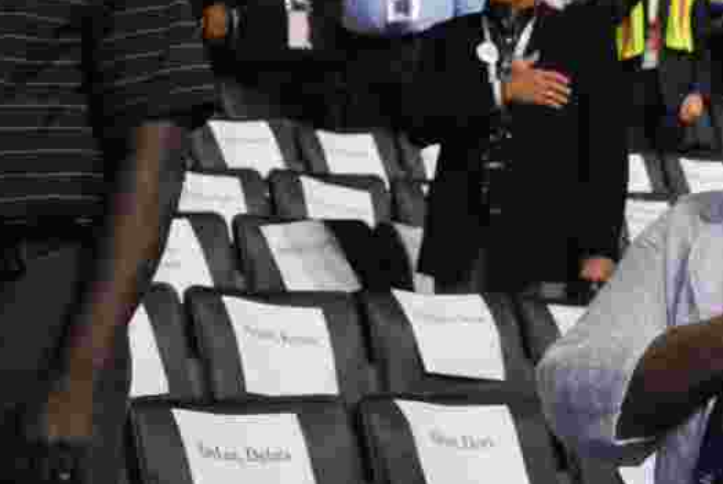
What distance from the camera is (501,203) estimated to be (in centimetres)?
725

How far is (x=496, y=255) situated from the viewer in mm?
7325

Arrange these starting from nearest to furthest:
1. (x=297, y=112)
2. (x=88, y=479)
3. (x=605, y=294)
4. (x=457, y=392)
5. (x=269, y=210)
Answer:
1. (x=88, y=479)
2. (x=605, y=294)
3. (x=457, y=392)
4. (x=269, y=210)
5. (x=297, y=112)

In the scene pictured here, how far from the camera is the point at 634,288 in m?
3.40

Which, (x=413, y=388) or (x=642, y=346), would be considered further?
(x=413, y=388)

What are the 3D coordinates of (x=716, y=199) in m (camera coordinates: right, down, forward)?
(0.48, -0.06, 3.44)

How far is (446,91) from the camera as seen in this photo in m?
7.26

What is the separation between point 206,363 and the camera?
6307mm

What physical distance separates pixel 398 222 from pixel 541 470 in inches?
121

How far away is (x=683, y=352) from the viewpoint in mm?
3209

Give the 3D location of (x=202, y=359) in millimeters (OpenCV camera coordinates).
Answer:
(-396, 291, 6327)

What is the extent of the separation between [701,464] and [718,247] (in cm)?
30

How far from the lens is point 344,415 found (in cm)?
555

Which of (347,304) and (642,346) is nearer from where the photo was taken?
(642,346)

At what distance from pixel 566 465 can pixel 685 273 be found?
2.55 m

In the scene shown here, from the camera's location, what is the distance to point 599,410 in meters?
3.30

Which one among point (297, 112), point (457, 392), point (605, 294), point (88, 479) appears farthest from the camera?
point (297, 112)

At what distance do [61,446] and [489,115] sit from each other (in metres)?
4.46

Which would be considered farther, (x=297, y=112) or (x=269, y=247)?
(x=297, y=112)

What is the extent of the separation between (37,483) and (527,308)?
13.4ft

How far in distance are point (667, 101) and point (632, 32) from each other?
1.11 ft

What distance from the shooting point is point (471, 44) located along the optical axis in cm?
737

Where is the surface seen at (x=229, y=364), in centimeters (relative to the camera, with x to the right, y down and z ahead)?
(-33, 30, 631)
